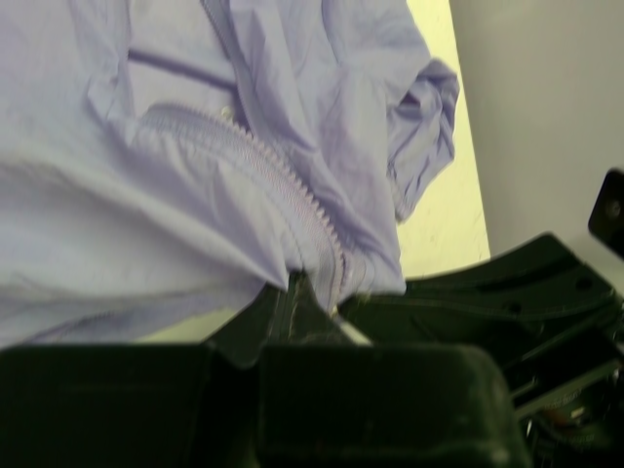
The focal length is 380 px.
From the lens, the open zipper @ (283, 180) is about 14.8 cm away.
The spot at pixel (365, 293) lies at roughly 17.9 cm from the camera.
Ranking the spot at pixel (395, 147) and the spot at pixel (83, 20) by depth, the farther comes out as the spot at pixel (395, 147).
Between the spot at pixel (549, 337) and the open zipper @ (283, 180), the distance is 14.7 cm.
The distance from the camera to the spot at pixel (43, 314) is 22.8 cm.
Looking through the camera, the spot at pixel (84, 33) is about 27.9 cm away.
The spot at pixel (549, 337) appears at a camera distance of 18.1 cm.
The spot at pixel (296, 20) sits 40.9 cm from the camera.
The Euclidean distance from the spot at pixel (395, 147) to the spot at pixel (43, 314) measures 40.4 cm.
